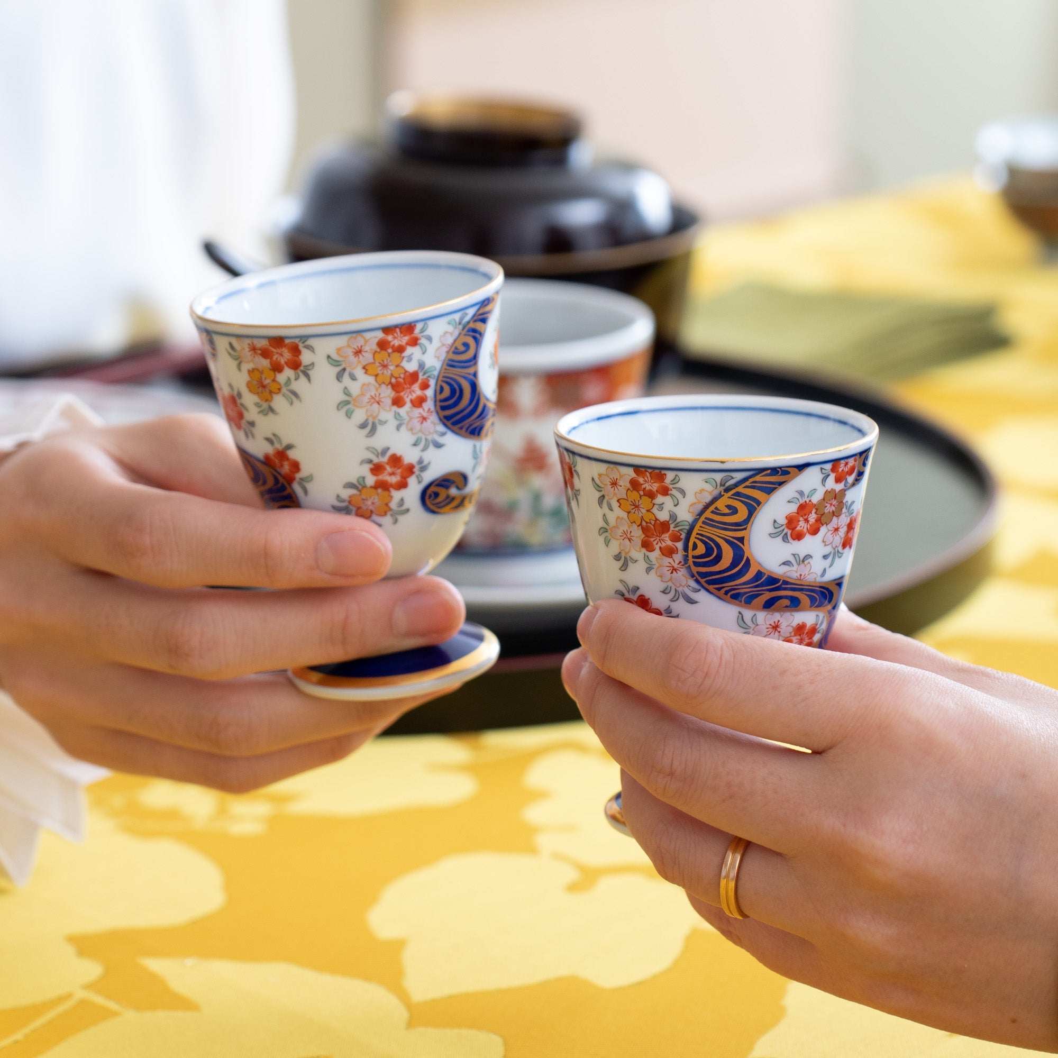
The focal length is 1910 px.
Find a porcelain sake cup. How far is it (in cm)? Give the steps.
Position in the image: (363, 403)
Endpoints: (334, 257), (420, 689)
Apparent size = √((420 − 334)² + (689 − 257)²) = 440 px
True size ≈ 8.7 cm
Distance = focal length × true size / apparent size = 1910 × 8.7 / 440 = 37.8 cm
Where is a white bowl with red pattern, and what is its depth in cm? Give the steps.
Position in the image: (719, 508)
Endpoints: (564, 482), (856, 527)
Apparent size = √((856 − 564)² + (527 − 482)²) = 295 px
True size ≈ 5.4 cm
Distance = focal length × true size / apparent size = 1910 × 5.4 / 295 = 35.0 cm
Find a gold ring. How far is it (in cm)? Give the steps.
Position in the image: (732, 878)
Endpoints: (729, 917), (735, 838)
Apparent size = √((735 − 729)² + (917 − 838)²) = 79 px
True size ≈ 1.4 cm
Distance = focal length × true size / apparent size = 1910 × 1.4 / 79 = 33.8 cm
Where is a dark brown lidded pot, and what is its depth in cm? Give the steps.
Position in the image: (501, 200)
Endpoints: (314, 165), (695, 235)
Apparent size = √((695 − 314)² + (235 − 165)²) = 387 px
True size ≈ 12.0 cm
Distance = focal length × true size / apparent size = 1910 × 12.0 / 387 = 59.2 cm
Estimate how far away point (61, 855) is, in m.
0.42
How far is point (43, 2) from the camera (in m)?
0.69
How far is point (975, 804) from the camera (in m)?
0.33
